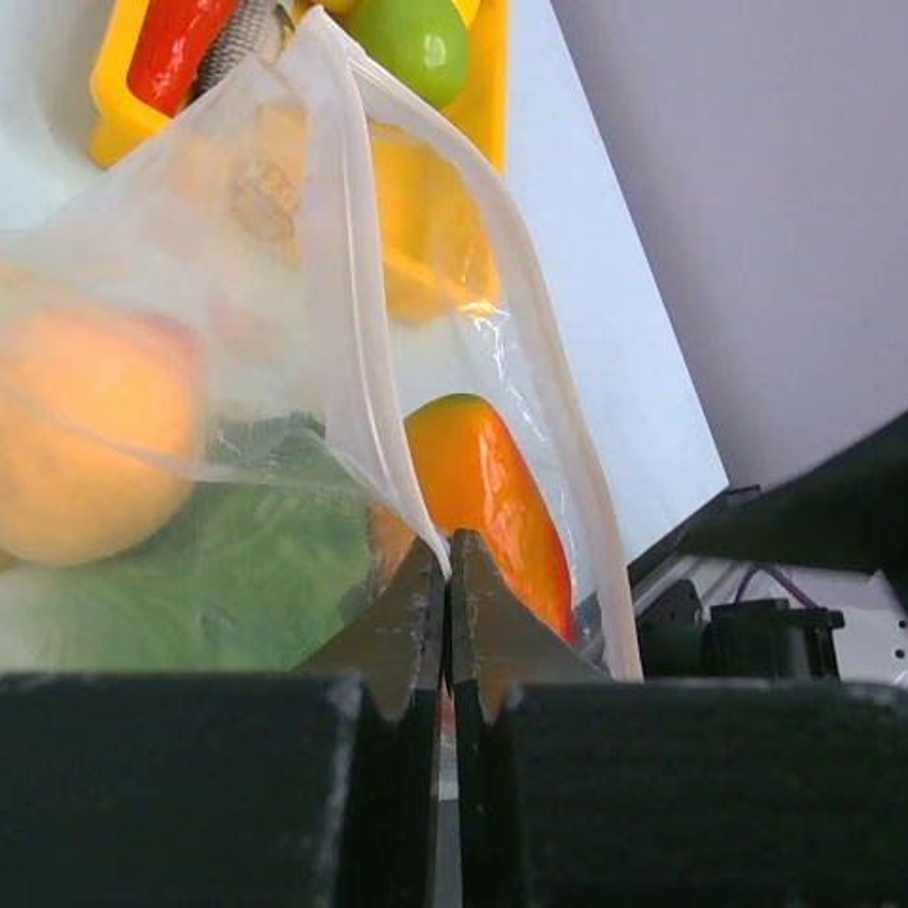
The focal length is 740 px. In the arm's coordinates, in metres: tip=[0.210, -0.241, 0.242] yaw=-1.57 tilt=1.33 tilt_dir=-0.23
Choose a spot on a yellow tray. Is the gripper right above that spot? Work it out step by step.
Yellow tray: pixel (439, 265)
Going straight down, the gripper lands at: (72, 641)
Offset right in the image ≈ 0.182 m
Offset up in the image ≈ 0.259 m
Image right, in the arm's axes = (cos(yaw), sin(yaw)) = (cos(-1.57), sin(-1.57)) = (0.001, -1.000)
Image up, in the arm's axes = (-sin(yaw), cos(yaw)) = (1.000, 0.001)
Move = offset right × image right + offset up × image up = 0.182 × (0.001, -1.000) + 0.259 × (1.000, 0.001) = (0.259, -0.182) m
Target = tip + move = (0.210, -0.241) + (0.259, -0.182) = (0.469, -0.423) m
Distance to move = √(0.259² + (-0.182)²) = 0.317 m
Lined up (within 0.02 m)? 0.317 ≥ 0.02, so no
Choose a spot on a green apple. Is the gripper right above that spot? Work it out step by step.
Green apple: pixel (415, 36)
Going straight down, the gripper lands at: (72, 641)
Offset right in the image ≈ 0.123 m
Offset up in the image ≈ 0.387 m
Image right, in the arm's axes = (cos(yaw), sin(yaw)) = (cos(-1.57), sin(-1.57)) = (0.001, -1.000)
Image up, in the arm's axes = (-sin(yaw), cos(yaw)) = (1.000, 0.001)
Move = offset right × image right + offset up × image up = 0.123 × (0.001, -1.000) + 0.387 × (1.000, 0.001) = (0.387, -0.123) m
Target = tip + move = (0.210, -0.241) + (0.387, -0.123) = (0.597, -0.364) m
Distance to move = √(0.387² + (-0.123)²) = 0.406 m
Lined up (within 0.02 m)? 0.406 ≥ 0.02, so no
